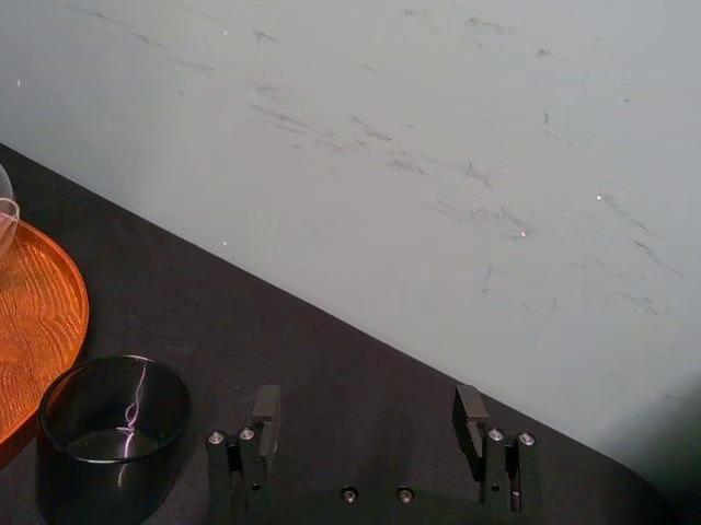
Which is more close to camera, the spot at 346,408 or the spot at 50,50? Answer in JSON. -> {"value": "spot at 346,408"}
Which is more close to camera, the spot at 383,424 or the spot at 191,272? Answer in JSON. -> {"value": "spot at 383,424"}
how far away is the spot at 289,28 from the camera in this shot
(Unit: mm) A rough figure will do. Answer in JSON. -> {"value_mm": 356}
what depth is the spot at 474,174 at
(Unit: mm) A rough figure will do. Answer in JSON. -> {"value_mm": 349}
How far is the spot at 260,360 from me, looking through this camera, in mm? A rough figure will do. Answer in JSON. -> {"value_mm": 347}
